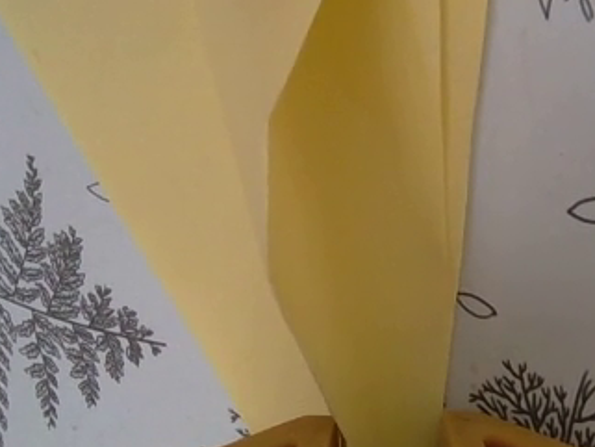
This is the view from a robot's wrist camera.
What's the depth of the spot at (x=386, y=75) in this frame, in inches? Leave out the unit. 3.5
how far away is the spot at (x=568, y=347) from the camera in this shot
Use inches. Leave out the unit. 3.3
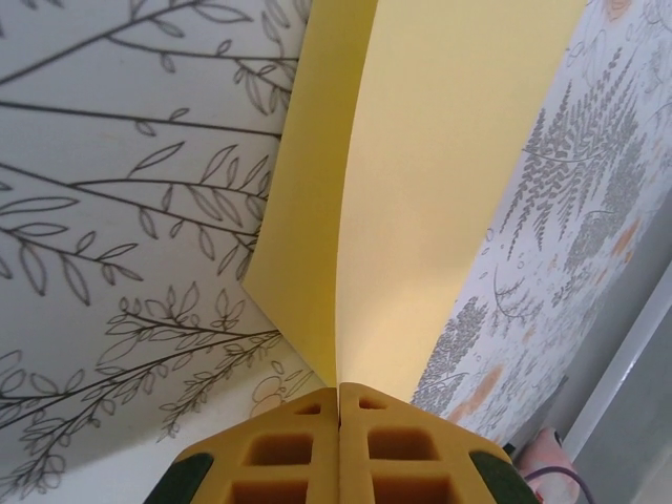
What's the depth of the spot at (x=35, y=123) in this frame, in inches? Leave out the unit. 1.9
how far away is the spot at (x=591, y=117) from the camera in this shot
Use inches. Leave out the unit. 7.3
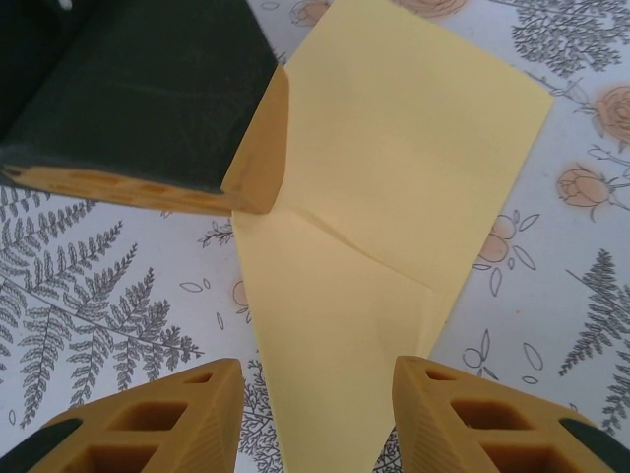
What's the depth of the spot at (x=190, y=89) in this frame, in inches? Leave out the unit. 3.0
how far away is the spot at (x=233, y=58) from the camera in this shot
Use inches. Leave out the unit. 3.2
